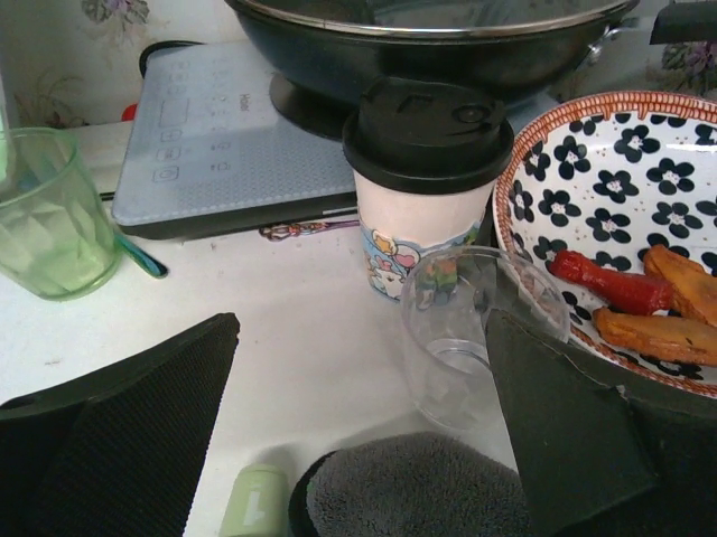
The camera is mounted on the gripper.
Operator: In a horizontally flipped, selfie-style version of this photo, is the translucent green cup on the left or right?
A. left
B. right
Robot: B
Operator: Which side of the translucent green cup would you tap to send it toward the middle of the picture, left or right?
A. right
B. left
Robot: B
